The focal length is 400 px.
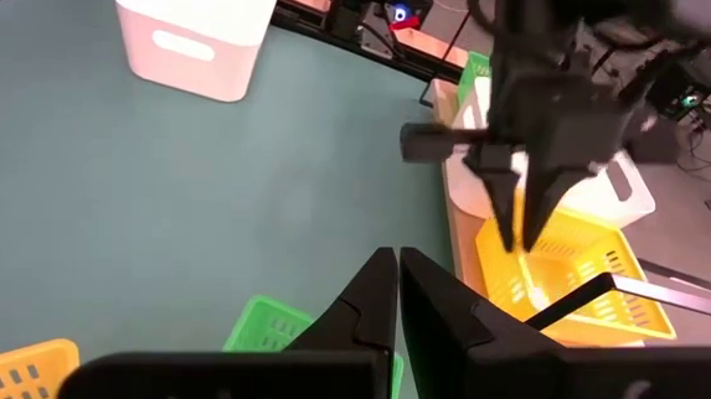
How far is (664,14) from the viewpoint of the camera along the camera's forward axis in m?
0.17

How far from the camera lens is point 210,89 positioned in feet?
1.42

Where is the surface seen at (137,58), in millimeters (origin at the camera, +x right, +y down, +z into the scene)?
(-219, -142, 409)

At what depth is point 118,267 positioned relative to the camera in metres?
0.30

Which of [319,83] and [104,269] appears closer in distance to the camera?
[104,269]

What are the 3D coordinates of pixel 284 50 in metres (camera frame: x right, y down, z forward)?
(-0.095, -0.203, 0.548)

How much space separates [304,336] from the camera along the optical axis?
0.208ft

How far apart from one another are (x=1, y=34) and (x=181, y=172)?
23.3 cm

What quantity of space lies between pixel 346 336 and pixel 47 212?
336mm

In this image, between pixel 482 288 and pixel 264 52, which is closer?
pixel 482 288

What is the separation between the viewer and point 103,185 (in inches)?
13.25

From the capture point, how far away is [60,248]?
29.5cm

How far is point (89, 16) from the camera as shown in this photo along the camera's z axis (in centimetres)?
45.7

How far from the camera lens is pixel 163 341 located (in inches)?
10.99

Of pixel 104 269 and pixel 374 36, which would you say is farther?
pixel 374 36

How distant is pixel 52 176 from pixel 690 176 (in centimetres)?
368.6

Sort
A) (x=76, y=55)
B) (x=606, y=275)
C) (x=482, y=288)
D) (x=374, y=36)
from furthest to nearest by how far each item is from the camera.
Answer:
1. (x=374, y=36)
2. (x=76, y=55)
3. (x=482, y=288)
4. (x=606, y=275)

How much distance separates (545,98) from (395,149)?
27.5 centimetres

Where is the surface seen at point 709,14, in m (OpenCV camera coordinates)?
(0.161, -0.084, 0.176)

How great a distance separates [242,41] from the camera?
1.300ft

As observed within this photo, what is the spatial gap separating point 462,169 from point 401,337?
0.585 feet

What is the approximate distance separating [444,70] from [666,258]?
7.145ft

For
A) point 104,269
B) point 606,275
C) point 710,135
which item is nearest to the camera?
point 606,275
